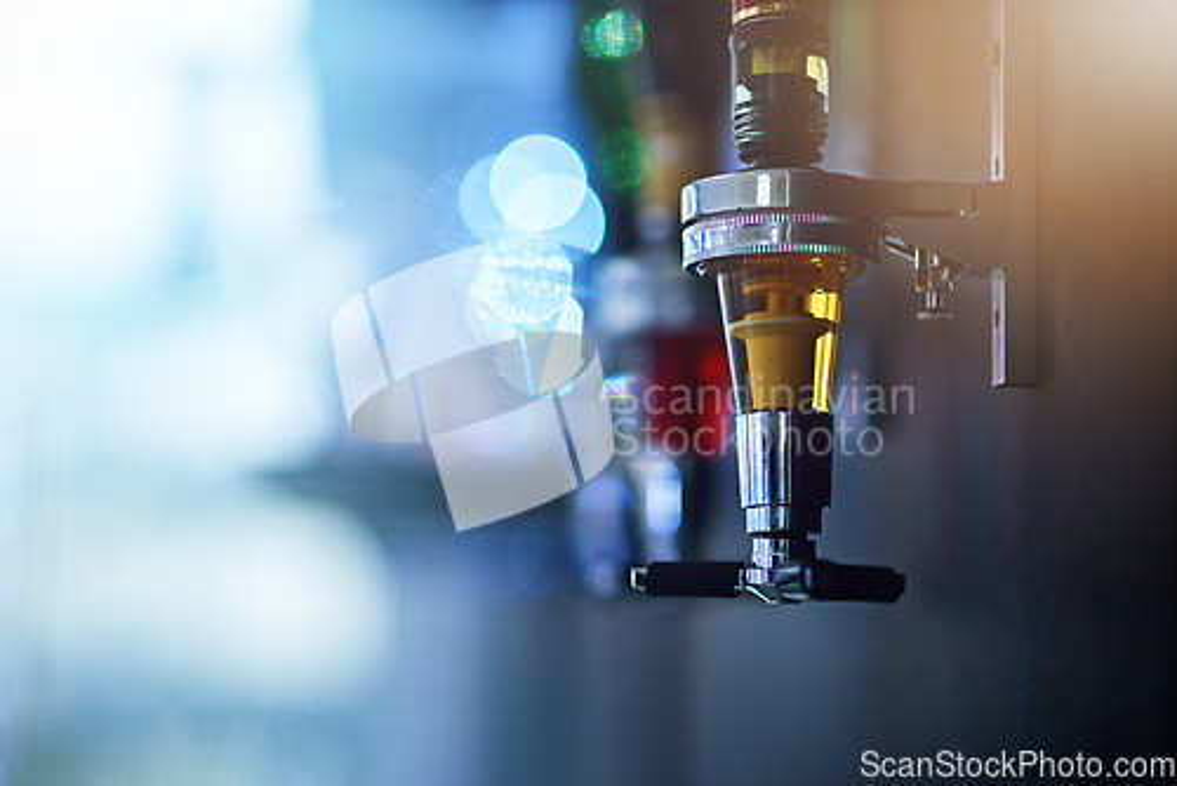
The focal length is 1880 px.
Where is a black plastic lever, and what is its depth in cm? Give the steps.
Position in the image: (785, 582)
Edges: (634, 580), (905, 584)
Size in the image = √((905 − 634)² + (584 − 580)²) = 271 px
True size ≈ 7.8 cm
Distance from the camera = focal length × true size ÷ size in the image = 1880 × 7.8 ÷ 271 = 54.1 cm
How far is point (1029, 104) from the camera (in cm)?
58.8
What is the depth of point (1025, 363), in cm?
59.2
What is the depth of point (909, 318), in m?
0.649
